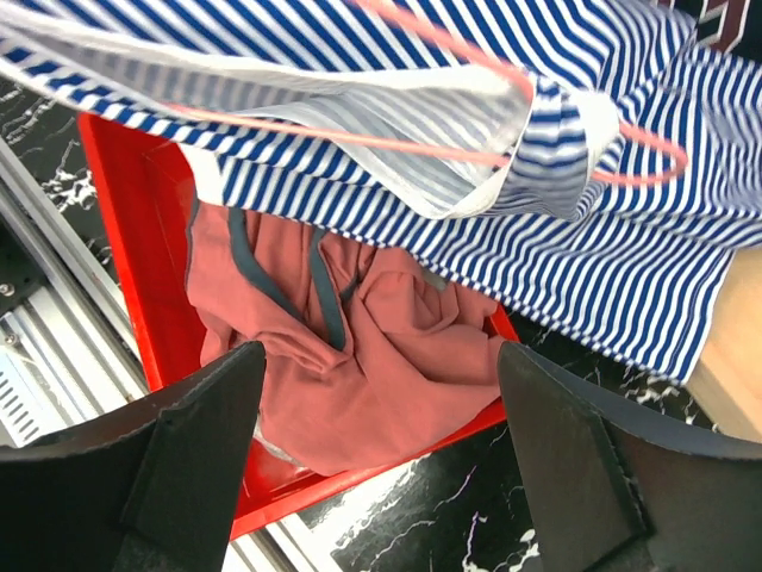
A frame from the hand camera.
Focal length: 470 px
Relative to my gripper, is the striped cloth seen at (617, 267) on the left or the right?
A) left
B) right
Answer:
B
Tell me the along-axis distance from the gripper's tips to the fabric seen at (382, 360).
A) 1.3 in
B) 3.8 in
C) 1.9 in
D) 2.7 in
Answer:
B
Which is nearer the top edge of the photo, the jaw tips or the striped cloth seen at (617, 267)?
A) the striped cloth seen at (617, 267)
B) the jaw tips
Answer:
A
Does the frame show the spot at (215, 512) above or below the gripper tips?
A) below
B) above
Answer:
A
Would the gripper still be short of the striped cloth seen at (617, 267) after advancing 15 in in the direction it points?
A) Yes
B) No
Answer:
B
